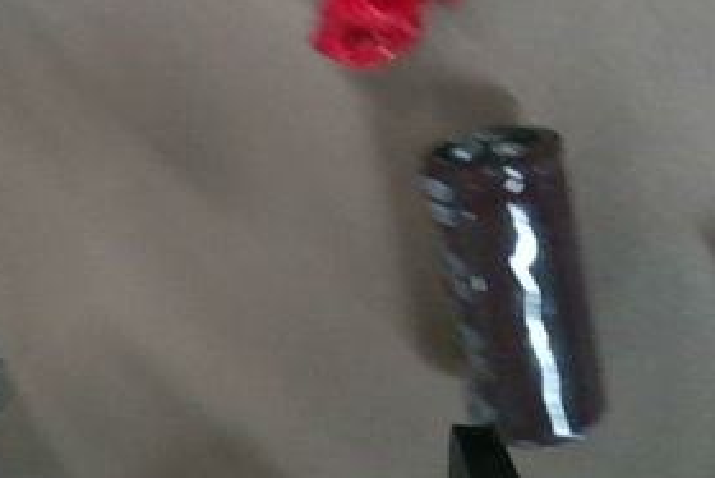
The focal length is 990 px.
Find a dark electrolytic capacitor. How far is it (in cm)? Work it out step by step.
Location: (499, 187)
Opposite edges: (486, 129), (540, 443)
Span in the image = √((540 − 486)² + (443 − 129)²) = 319 px
True span ≈ 6.6 cm
Depth = focal length × true span / span in the image = 990 × 6.6 / 319 = 20.5 cm
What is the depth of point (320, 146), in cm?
22.1
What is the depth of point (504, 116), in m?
0.217
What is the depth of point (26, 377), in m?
0.239
